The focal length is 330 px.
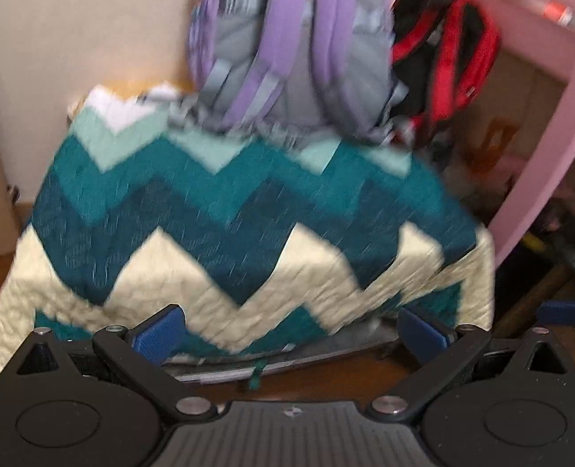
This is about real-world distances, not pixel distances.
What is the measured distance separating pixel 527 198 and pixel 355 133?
0.300 meters

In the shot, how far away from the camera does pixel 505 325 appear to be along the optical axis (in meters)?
0.473

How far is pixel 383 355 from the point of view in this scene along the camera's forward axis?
0.644 meters

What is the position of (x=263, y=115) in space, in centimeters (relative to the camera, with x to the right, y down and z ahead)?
(-3.6, -17.5, 47.2)

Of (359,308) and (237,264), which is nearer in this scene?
(237,264)

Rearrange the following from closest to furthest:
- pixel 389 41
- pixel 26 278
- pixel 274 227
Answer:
pixel 26 278 → pixel 274 227 → pixel 389 41

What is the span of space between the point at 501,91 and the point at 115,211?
3.221ft

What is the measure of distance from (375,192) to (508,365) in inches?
15.38

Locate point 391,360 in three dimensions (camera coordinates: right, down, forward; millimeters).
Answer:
(227, 279, 669)

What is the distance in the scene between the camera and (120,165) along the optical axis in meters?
0.372

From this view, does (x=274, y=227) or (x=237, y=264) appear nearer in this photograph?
(x=237, y=264)

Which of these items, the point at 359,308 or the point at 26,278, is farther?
the point at 359,308

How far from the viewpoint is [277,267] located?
31.5cm

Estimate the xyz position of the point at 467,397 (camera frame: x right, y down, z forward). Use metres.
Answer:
(0.038, 0.035, 0.058)

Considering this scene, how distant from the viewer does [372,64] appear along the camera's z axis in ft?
1.634

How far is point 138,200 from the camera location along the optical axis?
0.335 m

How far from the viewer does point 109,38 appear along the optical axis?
1.642 feet

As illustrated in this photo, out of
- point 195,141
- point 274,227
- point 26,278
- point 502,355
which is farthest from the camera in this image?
point 195,141

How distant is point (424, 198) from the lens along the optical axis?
1.504ft

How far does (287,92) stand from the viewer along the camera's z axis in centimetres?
48.0

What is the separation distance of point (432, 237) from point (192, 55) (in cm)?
45.5

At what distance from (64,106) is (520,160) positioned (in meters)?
1.463

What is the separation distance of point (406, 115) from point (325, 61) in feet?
0.551
